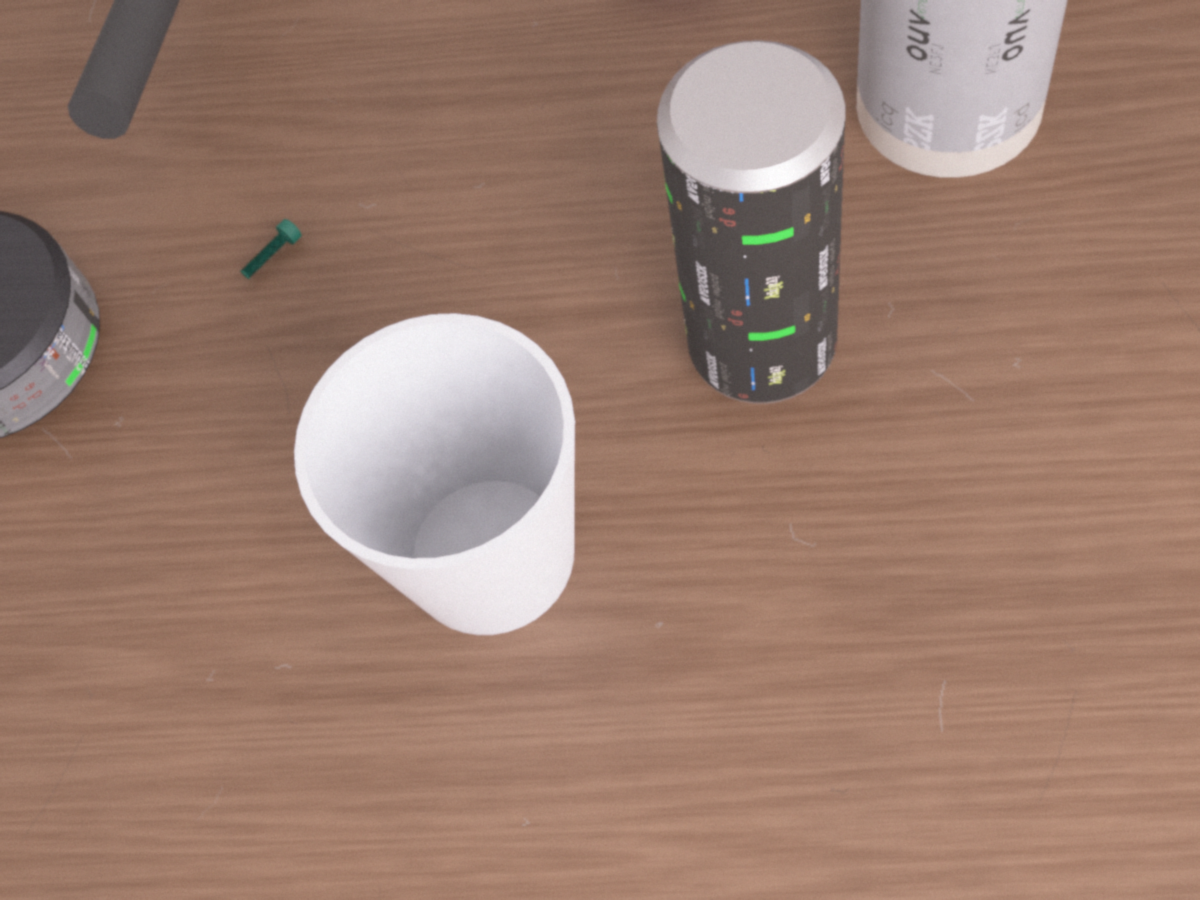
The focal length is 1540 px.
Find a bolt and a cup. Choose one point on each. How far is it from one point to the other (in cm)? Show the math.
Bolt: at (273, 247), depth ≈ 59.0 cm
Cup: at (447, 468), depth ≈ 52.6 cm
Difference in the image plane ≈ 11.1 cm
Depth difference = 59.0 - 52.6 = 6.4 cm
Total distance = sqrt(difference in the image plane^2 + depth difference^2) = sqrt(11.1^2 + 6.4^2) = 12.8 cm
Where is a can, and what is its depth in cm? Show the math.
Position in the image: (756, 215)
Opposite edges: (671, 222), (841, 222)
Size in the image = 841 - 671 = 170 px
Real size ≈ 5.1 cm
Depth = focal length * real size / size in the image = 1540 * 5.1 / 170 = 46.2 cm
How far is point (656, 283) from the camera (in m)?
0.570
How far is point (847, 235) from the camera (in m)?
0.569
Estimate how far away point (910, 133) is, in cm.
55.9
